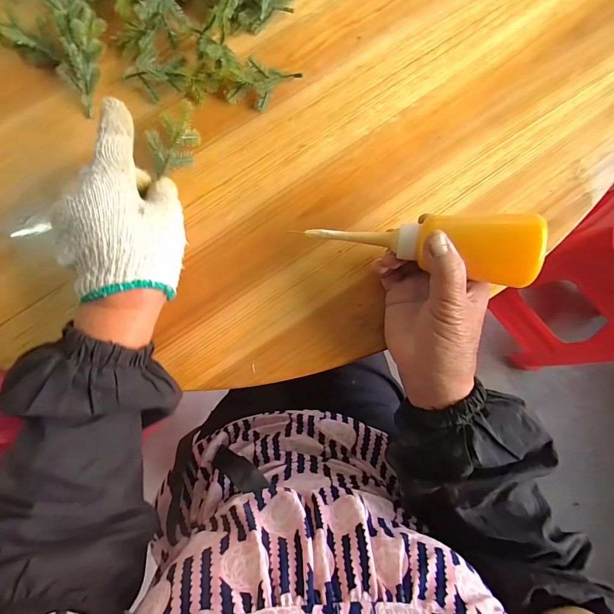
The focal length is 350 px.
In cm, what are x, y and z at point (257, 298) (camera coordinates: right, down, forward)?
(-4.8, -0.8, 33.3)

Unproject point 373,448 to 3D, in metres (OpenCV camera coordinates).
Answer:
(0.078, 0.164, 0.400)

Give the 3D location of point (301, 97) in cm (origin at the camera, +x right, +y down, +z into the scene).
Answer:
(-0.6, -21.6, 35.7)

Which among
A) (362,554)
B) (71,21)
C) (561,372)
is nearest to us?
(362,554)

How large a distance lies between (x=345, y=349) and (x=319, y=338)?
2.7 cm

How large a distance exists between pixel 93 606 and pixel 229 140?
38.7 cm

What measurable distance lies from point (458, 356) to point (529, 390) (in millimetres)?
1133

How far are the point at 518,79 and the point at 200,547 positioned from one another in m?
0.536

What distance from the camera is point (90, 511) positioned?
0.247m

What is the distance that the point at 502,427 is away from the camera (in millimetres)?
283

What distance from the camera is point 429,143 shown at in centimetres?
35.7

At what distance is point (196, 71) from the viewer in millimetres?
343

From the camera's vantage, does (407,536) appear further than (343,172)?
No

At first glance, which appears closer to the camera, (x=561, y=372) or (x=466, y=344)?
(x=466, y=344)

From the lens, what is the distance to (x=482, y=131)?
1.179ft

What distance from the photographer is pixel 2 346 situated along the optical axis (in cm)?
32.3

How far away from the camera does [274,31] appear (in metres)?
0.364

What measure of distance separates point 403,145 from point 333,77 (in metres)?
0.104

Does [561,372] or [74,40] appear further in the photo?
[561,372]

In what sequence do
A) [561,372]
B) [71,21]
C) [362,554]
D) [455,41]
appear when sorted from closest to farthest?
1. [362,554]
2. [71,21]
3. [455,41]
4. [561,372]

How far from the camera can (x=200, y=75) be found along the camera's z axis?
34.5 centimetres

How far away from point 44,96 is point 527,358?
116.3cm

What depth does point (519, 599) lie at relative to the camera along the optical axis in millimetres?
253
